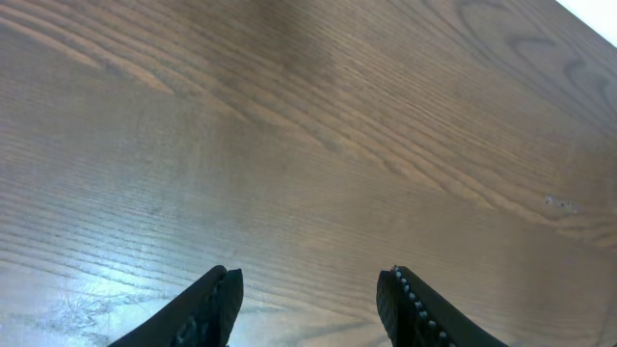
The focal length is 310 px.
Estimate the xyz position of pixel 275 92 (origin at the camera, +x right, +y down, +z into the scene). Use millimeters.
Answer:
(-37, -86, 329)

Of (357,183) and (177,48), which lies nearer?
(177,48)

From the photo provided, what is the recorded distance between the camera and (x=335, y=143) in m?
0.35

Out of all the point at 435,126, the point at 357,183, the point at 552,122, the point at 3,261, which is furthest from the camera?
the point at 552,122

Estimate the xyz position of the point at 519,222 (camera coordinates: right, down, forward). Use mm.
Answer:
(314, 73, 468)

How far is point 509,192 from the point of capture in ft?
1.51

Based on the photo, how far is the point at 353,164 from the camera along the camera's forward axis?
1.193ft

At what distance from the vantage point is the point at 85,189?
27.0cm

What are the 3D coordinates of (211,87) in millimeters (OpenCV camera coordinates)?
(-97, -85, 305)

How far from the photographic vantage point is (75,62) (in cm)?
26.5

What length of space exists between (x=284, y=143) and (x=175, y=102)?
112 mm

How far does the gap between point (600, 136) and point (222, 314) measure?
700mm

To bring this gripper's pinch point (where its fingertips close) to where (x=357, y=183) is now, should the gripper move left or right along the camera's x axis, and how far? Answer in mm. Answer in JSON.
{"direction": "right", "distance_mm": 55}

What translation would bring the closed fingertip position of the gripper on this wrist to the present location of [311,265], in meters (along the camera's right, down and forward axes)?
(0.002, 0.068, 0.253)

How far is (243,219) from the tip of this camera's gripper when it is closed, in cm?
23.5

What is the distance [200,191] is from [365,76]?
225 millimetres

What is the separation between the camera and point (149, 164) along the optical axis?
11.31 inches

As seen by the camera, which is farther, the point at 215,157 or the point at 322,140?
the point at 322,140

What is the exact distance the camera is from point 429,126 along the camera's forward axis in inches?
15.86

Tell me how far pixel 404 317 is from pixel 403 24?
0.39m

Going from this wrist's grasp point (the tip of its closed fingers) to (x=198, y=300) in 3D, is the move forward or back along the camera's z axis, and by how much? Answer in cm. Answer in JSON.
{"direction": "back", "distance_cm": 2.3}

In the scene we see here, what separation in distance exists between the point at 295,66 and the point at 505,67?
0.32m

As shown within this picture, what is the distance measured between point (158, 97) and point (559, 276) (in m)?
0.64

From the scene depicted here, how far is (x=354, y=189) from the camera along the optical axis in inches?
14.37

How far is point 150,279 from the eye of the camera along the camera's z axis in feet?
0.95

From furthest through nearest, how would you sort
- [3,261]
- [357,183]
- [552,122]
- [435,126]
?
[552,122] → [435,126] → [357,183] → [3,261]
